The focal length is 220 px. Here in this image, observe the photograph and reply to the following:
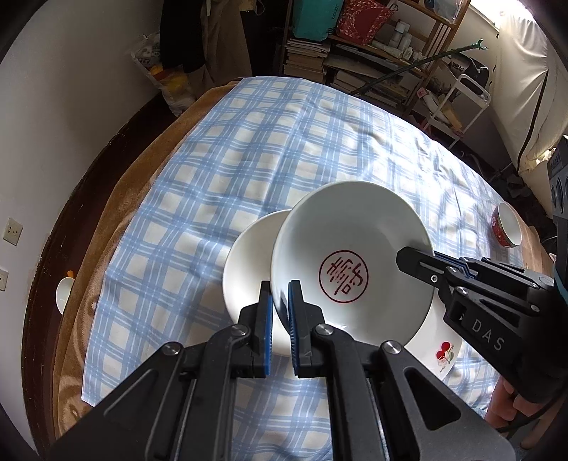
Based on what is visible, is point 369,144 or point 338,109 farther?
point 338,109

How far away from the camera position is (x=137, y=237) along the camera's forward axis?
0.252 metres

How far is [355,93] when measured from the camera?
0.810m

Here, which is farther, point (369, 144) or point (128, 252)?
point (369, 144)

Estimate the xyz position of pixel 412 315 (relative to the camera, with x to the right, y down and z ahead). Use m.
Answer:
(0.092, 0.059, 0.126)

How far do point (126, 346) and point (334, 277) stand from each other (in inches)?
10.33

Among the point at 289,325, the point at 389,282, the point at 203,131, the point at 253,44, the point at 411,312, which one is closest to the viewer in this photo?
the point at 289,325

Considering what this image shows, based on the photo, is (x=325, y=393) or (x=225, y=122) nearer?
(x=325, y=393)

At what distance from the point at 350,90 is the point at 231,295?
1.094 m

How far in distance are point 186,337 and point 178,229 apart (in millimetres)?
135

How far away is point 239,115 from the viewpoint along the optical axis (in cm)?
35.8

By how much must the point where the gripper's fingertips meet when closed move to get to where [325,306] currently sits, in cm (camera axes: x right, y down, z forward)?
(3.2, 2.0, 2.1)

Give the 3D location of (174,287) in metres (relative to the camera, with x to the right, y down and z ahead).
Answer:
(-0.124, 0.066, 0.229)

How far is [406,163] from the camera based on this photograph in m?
0.346

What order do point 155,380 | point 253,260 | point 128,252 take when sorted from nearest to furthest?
point 155,380 → point 253,260 → point 128,252

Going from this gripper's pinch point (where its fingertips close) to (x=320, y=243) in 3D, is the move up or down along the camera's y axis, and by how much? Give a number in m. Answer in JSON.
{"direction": "up", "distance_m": 0.026}

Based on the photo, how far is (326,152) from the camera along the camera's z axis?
1.071ft

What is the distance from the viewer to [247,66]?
0.779 metres

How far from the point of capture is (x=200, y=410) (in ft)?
0.130

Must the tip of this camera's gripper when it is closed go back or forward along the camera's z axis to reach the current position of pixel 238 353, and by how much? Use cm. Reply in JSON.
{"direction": "back", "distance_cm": 6.1}

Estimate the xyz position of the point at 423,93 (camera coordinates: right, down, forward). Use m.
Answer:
(0.640, -0.616, 0.682)

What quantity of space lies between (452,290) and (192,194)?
305 mm

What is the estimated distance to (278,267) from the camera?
4.58 inches

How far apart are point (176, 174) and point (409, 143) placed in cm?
44.4

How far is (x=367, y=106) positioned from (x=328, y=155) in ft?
0.734

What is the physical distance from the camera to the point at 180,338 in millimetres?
203

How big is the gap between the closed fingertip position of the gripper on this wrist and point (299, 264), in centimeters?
2.5
